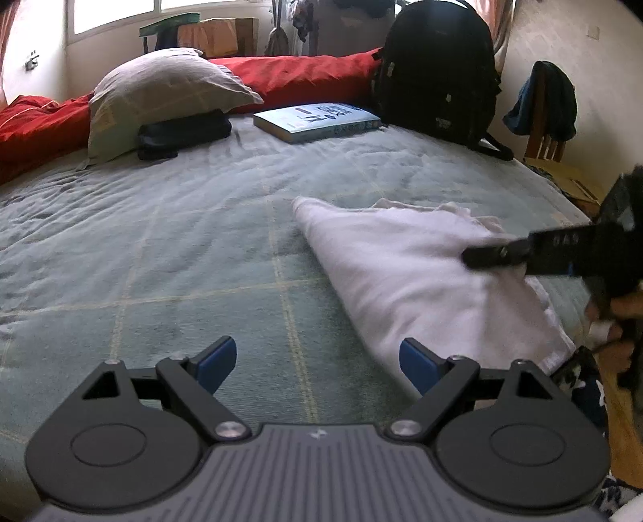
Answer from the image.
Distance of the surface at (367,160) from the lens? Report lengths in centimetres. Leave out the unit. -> 51.0
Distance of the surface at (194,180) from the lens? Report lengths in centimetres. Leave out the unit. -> 43.9
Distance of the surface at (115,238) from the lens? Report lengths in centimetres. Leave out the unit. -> 31.9
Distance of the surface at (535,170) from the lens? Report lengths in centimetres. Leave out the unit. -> 97.0
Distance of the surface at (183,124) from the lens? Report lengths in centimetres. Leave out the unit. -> 55.2
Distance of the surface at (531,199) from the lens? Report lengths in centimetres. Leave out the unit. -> 50.0
